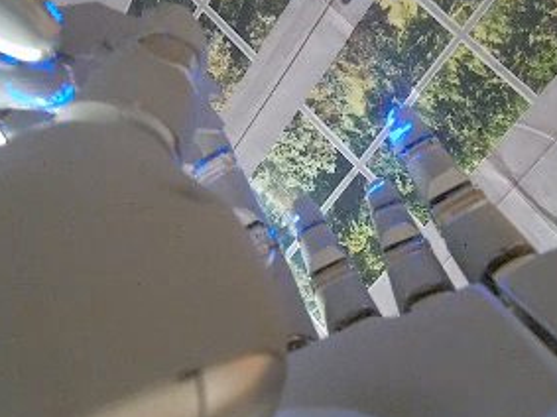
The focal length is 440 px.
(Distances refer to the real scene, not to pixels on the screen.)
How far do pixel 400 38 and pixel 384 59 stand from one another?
0.03 m

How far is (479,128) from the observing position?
49.9cm

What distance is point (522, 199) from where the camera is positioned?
18.91 inches

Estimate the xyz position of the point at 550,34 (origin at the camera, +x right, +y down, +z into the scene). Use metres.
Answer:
(0.309, -0.183, 0.458)

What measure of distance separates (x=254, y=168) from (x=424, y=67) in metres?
0.27

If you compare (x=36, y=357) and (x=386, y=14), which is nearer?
(x=36, y=357)

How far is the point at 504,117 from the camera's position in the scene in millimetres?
485

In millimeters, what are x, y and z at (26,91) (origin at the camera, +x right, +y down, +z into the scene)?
(-59, -26, 118)

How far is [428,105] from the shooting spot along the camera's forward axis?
1.725 feet

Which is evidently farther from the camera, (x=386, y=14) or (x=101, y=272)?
(x=386, y=14)

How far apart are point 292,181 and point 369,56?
18.6 centimetres

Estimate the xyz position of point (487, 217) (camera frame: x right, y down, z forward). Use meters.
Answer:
(0.056, 0.002, 0.111)

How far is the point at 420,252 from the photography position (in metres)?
0.13

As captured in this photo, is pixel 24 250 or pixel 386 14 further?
pixel 386 14

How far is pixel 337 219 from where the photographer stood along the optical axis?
590 mm

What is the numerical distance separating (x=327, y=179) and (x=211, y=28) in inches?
10.71

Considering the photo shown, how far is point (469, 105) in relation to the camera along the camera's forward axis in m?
0.50

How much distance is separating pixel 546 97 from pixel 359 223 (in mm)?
265

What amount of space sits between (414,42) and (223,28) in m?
0.28

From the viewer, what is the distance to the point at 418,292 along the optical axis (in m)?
0.12

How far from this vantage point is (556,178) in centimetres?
46.3
